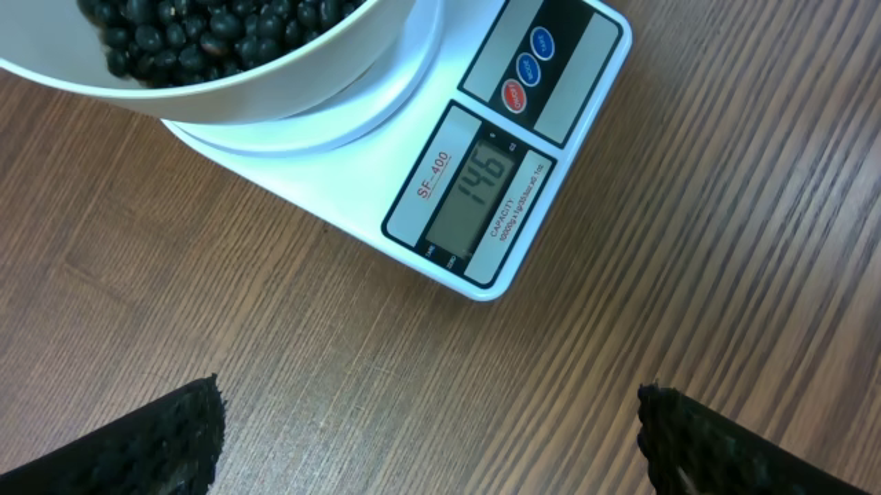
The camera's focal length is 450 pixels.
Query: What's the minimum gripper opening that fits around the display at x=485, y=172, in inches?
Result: 0.8
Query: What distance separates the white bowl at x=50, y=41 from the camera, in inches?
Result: 5.9
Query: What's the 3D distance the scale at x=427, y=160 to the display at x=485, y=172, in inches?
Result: 1.0
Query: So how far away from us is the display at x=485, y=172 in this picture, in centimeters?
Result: 20.1
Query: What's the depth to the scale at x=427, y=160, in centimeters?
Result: 19.8
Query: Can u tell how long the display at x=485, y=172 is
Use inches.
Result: 2.0
